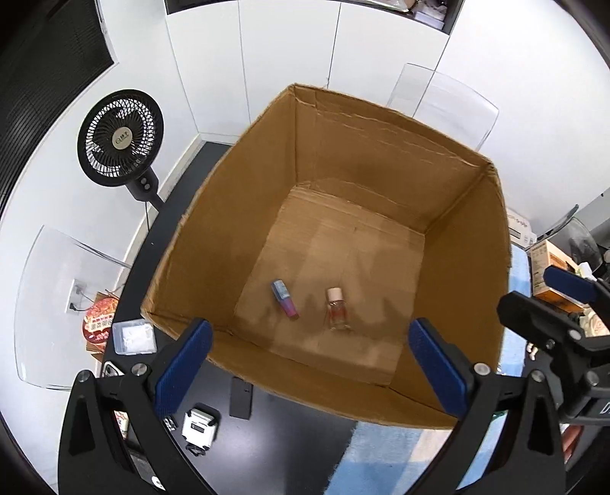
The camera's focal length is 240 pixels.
distance from camera to the surface at (185, 92)? A rough figure will do. It's 101 cm away.
how far away is the surface at (231, 178) from the camera in this shot
A rough figure will do. Depth: 20 cm.
Checking: how far is the surface at (231, 178) from the surface at (485, 174)? A rough figure will do. It's about 29 cm.
For the log: distance between the surface at (185, 92) and the surface at (357, 289)? A rough figure will do. Roughly 145 cm.
Estimate the camera's range to the surface at (421, 356). A rough figure will do. That's 9 cm.
please estimate depth for the surface at (357, 289)
A rough figure will do. About 36 cm from the camera.
